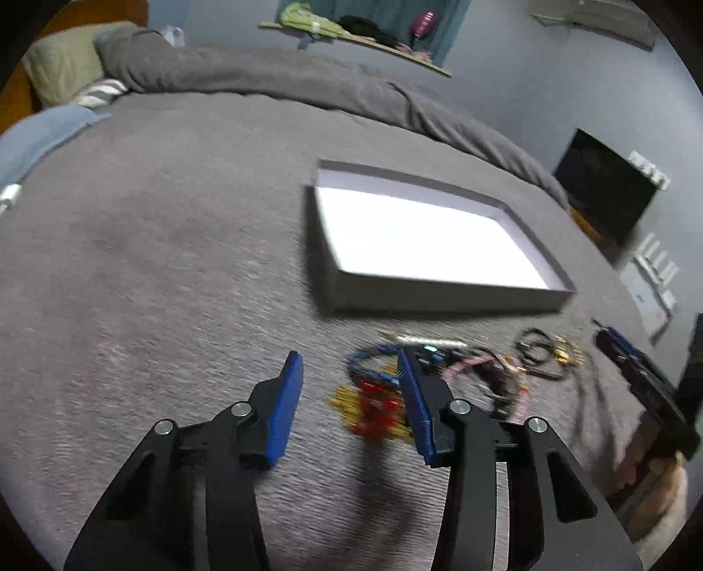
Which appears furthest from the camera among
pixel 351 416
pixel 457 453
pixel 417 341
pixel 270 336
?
pixel 417 341

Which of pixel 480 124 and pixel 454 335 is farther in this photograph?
pixel 480 124

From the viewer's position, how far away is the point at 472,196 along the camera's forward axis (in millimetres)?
349

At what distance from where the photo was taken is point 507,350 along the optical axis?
0.20 metres

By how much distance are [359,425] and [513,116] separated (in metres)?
2.80

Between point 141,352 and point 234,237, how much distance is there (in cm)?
12.4

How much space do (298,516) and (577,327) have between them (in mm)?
360

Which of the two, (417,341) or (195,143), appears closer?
(417,341)

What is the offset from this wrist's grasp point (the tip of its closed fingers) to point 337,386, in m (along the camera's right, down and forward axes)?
(-0.008, 0.020, 0.016)

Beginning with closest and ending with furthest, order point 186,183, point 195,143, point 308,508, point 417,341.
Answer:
point 308,508 < point 417,341 < point 186,183 < point 195,143

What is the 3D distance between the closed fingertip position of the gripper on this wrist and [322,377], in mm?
28

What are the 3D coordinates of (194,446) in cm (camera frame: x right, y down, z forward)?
(-4.7, 4.7, 6.1)

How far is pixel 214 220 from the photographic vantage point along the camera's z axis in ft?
0.71

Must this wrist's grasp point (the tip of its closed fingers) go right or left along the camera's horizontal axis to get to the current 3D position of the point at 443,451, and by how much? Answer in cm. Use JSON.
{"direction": "right", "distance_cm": 2.6}

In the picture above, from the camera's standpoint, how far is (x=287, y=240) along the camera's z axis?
22.6 centimetres

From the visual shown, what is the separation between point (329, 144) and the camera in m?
0.42

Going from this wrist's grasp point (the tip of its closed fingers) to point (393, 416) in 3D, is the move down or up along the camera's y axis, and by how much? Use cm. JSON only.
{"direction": "down", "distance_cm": 3.2}

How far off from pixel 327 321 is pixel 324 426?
0.238ft

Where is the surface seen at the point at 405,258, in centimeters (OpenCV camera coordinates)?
(5.1, -3.0, 25.2)

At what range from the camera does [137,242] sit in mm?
175

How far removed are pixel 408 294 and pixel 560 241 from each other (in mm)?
522

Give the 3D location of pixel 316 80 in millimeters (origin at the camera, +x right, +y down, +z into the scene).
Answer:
(-98, -583, 583)

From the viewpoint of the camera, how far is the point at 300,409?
129 millimetres

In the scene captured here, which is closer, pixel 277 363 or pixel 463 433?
pixel 463 433

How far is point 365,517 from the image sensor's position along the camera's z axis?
0.10m

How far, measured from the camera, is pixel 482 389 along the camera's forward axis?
168 millimetres

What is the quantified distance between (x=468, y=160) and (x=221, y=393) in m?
0.76
